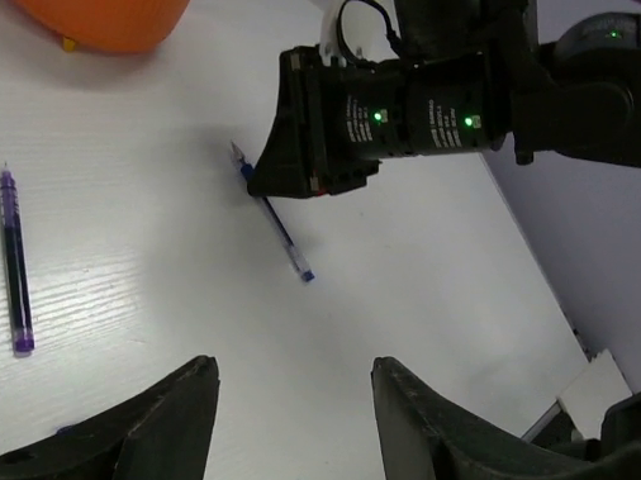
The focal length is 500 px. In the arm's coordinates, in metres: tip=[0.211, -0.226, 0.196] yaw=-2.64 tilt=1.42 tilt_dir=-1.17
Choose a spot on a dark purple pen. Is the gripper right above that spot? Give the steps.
Dark purple pen: pixel (10, 212)
Spot straight below the gripper: (118, 467)
Error right in the image ≈ -0.092 m
Error up in the image ≈ 0.135 m
Image right, in the arm's axes = (cos(yaw), sin(yaw)) = (cos(-2.64), sin(-2.64)) = (-0.877, -0.481)
Image up, in the arm's axes = (-sin(yaw), cos(yaw)) = (0.481, -0.877)
Move = error right × image right + error up × image up = -0.092 × (-0.877, -0.481) + 0.135 × (0.481, -0.877) = (0.146, -0.074) m
New position = tip + move = (0.211, -0.226) + (0.146, -0.074) = (0.357, -0.300) m
Distance to move = √(0.146² + (-0.074)²) = 0.164 m
Lined up (within 0.02 m)? 0.164 ≥ 0.02, so no
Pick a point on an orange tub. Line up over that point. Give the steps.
Orange tub: pixel (112, 25)
Spot straight below the gripper: (118, 467)
Error right in the image ≈ -0.072 m
Error up in the image ≈ 0.289 m
Image right, in the arm's axes = (cos(yaw), sin(yaw)) = (cos(-2.64), sin(-2.64)) = (-0.877, -0.481)
Image up, in the arm's axes = (-sin(yaw), cos(yaw)) = (0.481, -0.877)
Move = error right × image right + error up × image up = -0.072 × (-0.877, -0.481) + 0.289 × (0.481, -0.877) = (0.202, -0.219) m
New position = tip + move = (0.211, -0.226) + (0.202, -0.219) = (0.413, -0.445) m
Distance to move = √(0.202² + (-0.219)²) = 0.298 m
Lined up to begin with (within 0.02 m)? 0.298 ≥ 0.02, so no
